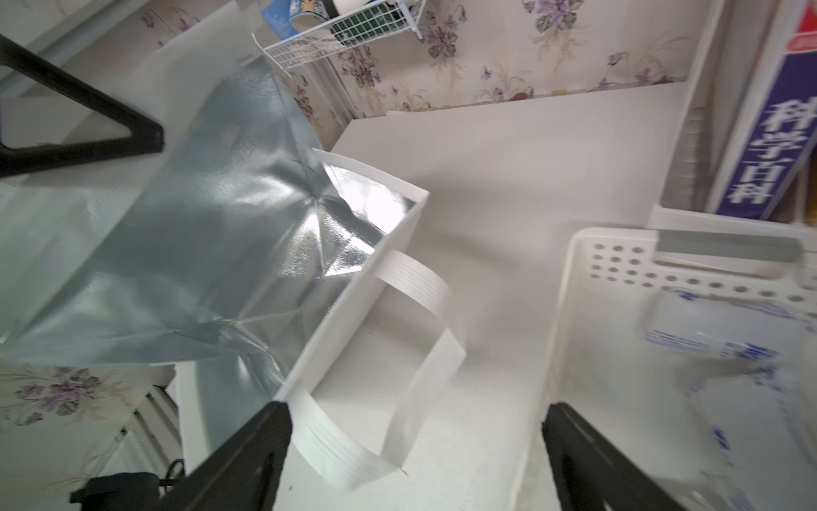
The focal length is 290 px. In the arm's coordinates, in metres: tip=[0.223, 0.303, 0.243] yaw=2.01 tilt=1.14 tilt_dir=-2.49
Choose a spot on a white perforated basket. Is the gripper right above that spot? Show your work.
White perforated basket: pixel (619, 261)
Going straight down, the gripper lands at: (515, 457)
Offset right in the picture ~ 0.128 m
Offset up in the picture ~ 0.138 m
Picture right, in the arm's axes = (cos(yaw), sin(yaw)) = (cos(2.01), sin(2.01)) = (-0.425, 0.905)
Picture up, in the arm's axes = (-sin(yaw), cos(yaw)) = (-0.905, -0.425)
Move = offset right * picture right + offset up * picture up = 0.128 * (-0.425, 0.905) + 0.138 * (-0.905, -0.425) = (-0.179, 0.057) m
New position = tip + move = (0.223, 0.303) + (-0.179, 0.057) = (0.044, 0.360) m
Length of the move = sqrt((-0.179)**2 + 0.057**2) = 0.188 m
Lined up (within 0.02 m)? 0.188 >= 0.02, so no
